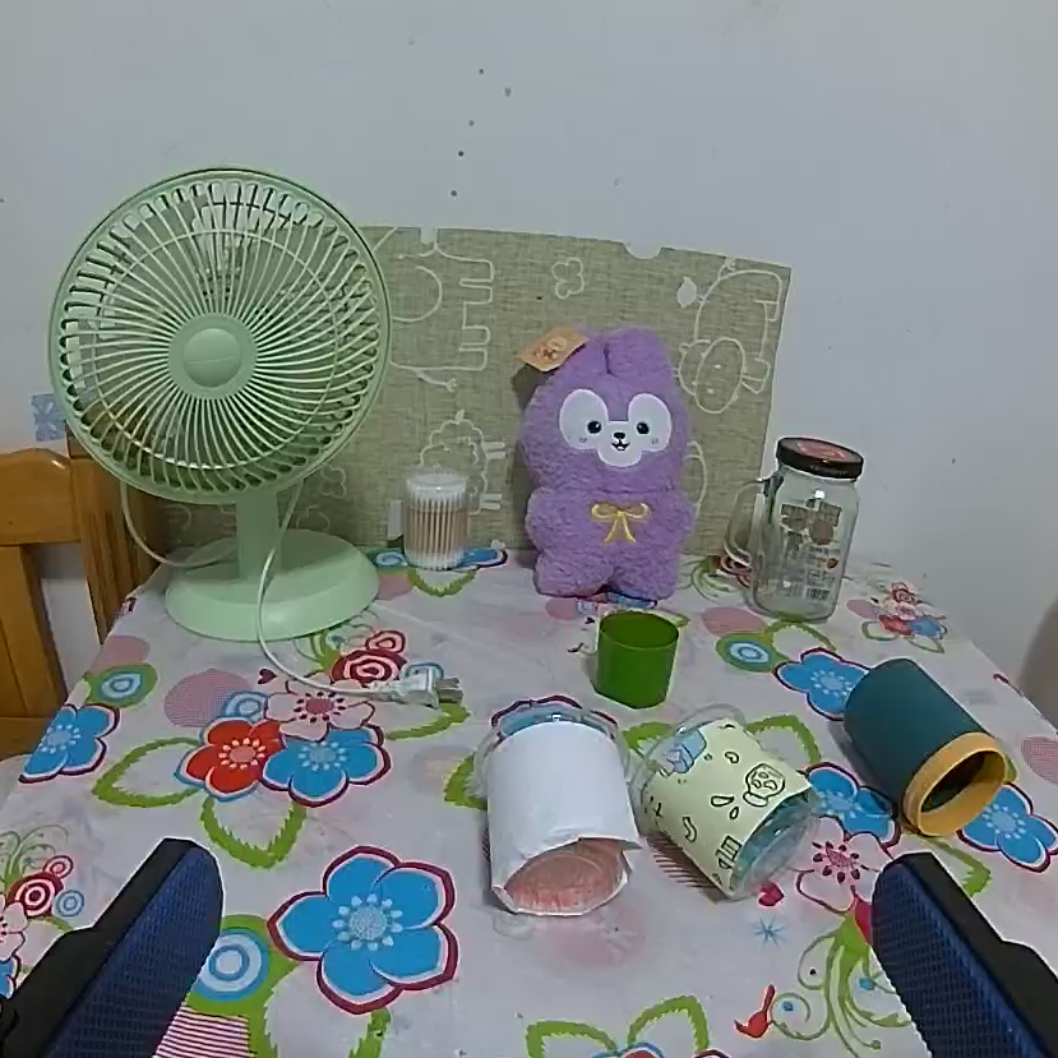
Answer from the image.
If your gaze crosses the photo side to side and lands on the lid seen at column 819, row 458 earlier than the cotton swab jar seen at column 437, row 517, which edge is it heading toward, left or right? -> Left
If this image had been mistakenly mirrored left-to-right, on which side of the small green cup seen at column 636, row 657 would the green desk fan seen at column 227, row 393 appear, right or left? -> Right
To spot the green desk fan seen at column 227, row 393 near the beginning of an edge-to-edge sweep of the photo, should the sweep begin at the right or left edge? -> Left
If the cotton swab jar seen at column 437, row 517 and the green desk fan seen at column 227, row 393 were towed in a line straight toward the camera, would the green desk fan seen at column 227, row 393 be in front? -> Yes
